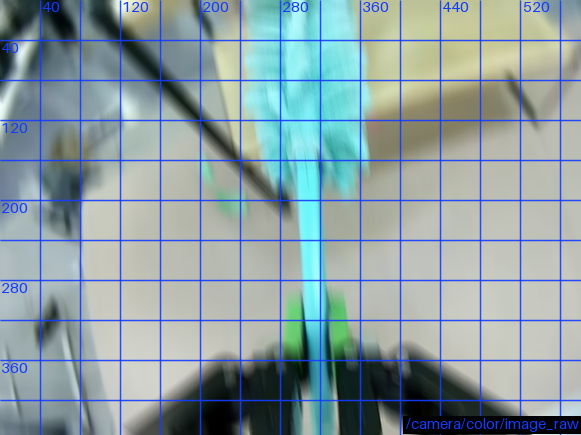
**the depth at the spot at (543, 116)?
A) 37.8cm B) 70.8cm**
A

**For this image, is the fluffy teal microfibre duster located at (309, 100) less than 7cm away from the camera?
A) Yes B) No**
B

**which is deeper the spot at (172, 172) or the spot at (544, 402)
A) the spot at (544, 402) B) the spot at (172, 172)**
B

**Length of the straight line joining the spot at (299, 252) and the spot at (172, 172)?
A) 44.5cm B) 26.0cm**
B

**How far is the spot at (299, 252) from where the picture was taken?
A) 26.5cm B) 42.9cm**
B

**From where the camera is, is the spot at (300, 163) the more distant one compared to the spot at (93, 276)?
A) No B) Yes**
A

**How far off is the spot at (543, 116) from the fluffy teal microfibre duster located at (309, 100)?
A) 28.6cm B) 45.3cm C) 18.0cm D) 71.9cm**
B

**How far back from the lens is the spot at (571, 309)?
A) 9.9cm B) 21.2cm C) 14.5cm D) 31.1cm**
D

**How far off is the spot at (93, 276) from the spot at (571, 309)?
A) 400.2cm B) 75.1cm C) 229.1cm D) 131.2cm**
B

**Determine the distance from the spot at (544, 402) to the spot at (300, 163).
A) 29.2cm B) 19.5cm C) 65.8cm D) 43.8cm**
D

